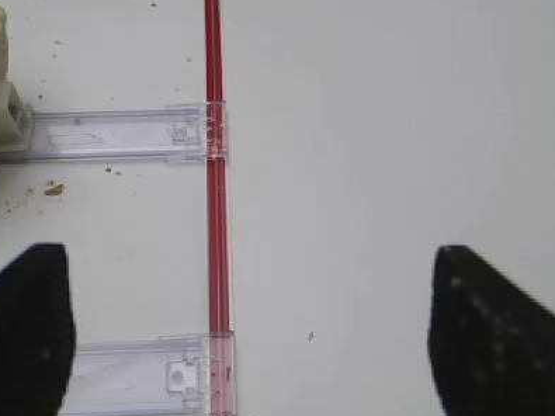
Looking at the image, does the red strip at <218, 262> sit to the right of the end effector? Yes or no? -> no
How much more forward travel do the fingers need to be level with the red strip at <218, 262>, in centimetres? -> That'd be 20.5 centimetres.
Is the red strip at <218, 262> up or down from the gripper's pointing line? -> Shift down.
